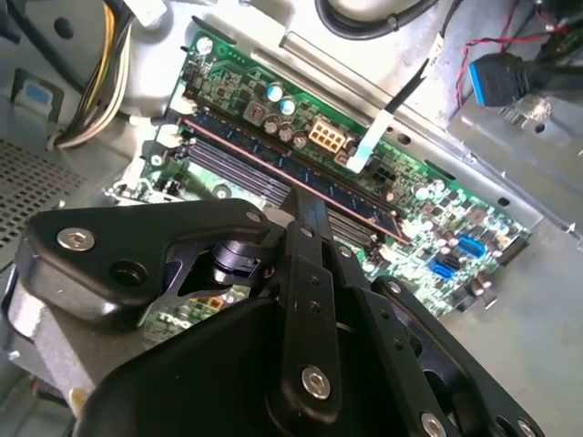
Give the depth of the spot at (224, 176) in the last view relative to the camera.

Roughly 22 centimetres from the viewpoint.

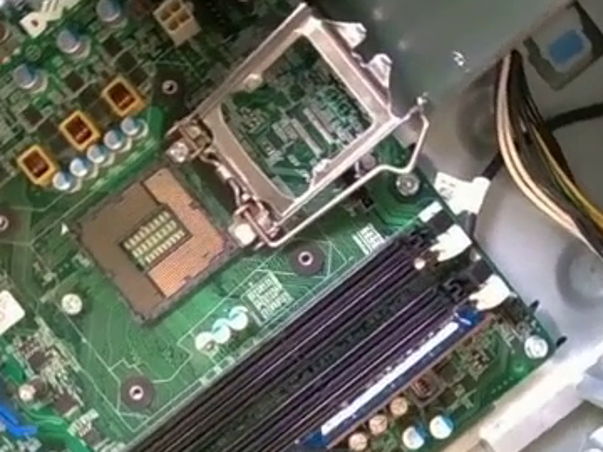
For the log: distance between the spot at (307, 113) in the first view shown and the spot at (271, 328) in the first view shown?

Roughly 15 centimetres in a straight line.

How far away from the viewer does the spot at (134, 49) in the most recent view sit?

Depth: 23 centimetres.

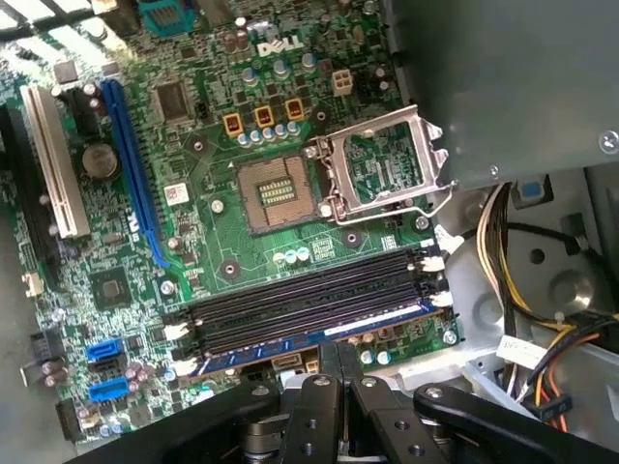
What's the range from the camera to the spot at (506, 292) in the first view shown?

Approximately 24 centimetres.

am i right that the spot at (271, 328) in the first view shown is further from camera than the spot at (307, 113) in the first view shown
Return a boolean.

false

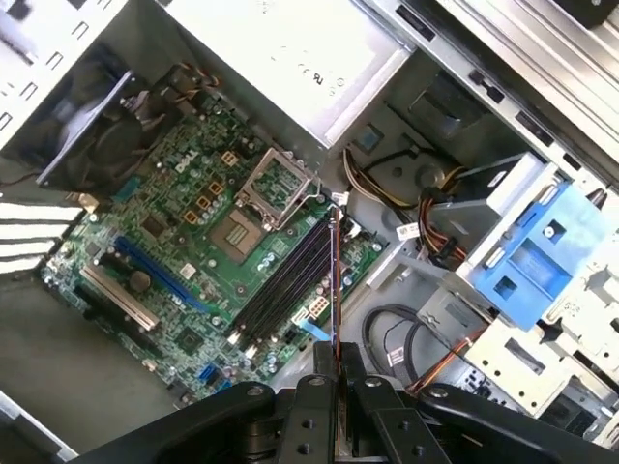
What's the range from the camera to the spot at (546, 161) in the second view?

Roughly 23 centimetres.

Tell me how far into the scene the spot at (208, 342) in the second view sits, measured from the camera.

23 centimetres, roughly.

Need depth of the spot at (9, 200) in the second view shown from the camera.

Close to 23 centimetres.

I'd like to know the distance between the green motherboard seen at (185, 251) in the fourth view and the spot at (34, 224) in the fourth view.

Somewhere around 12 centimetres.

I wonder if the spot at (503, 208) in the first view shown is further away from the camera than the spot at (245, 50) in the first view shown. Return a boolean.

true

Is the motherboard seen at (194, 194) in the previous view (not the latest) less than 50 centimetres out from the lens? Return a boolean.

true

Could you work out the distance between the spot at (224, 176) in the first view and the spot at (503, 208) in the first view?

18 centimetres

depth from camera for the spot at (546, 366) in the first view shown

Roughly 20 centimetres.

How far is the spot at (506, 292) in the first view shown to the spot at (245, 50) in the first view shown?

It's about 23 centimetres.

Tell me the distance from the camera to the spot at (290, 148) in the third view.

Close to 23 centimetres.

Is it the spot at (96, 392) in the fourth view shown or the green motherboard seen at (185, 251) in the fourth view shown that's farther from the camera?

The green motherboard seen at (185, 251) in the fourth view shown, by depth.

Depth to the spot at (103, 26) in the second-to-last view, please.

The spot at (103, 26) in the second-to-last view sits about 22 centimetres away.

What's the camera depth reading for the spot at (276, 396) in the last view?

About 12 centimetres from the camera.

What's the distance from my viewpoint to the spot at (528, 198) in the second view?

The depth is 24 centimetres.

